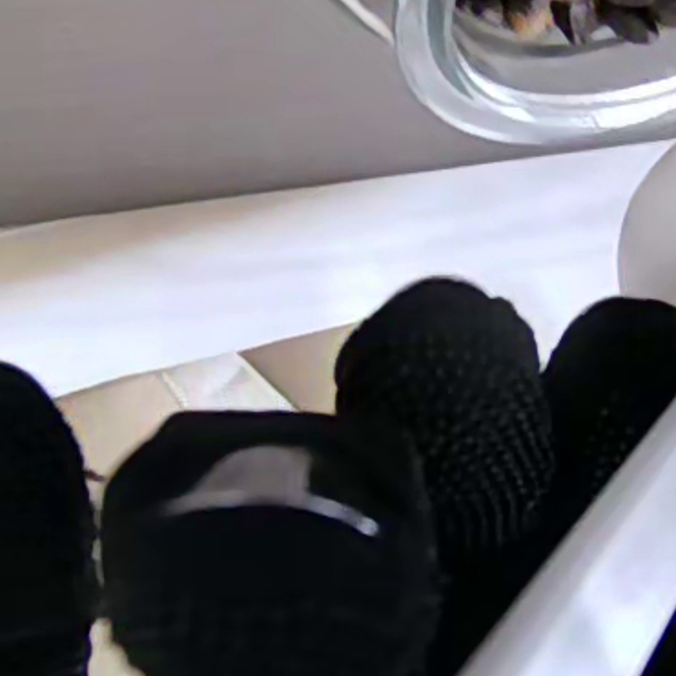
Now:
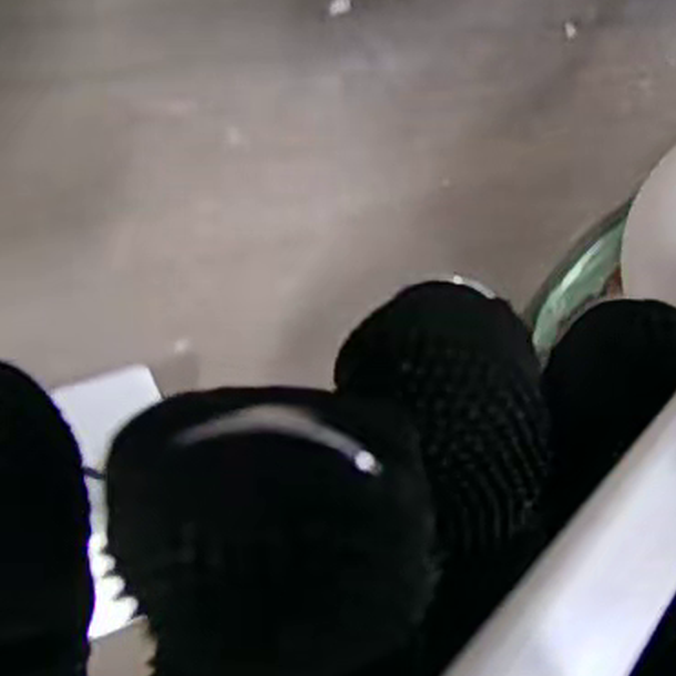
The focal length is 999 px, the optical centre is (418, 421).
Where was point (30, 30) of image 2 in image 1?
out of view
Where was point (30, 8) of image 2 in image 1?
out of view
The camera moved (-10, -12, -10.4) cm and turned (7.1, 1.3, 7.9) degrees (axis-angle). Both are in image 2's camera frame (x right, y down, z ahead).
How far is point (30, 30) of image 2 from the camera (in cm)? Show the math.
In image 1: out of view, so can't triangulate
Estimated depth: about 10.9 cm
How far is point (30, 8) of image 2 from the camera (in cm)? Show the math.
In image 1: out of view, so can't triangulate
Estimated depth: about 10.7 cm
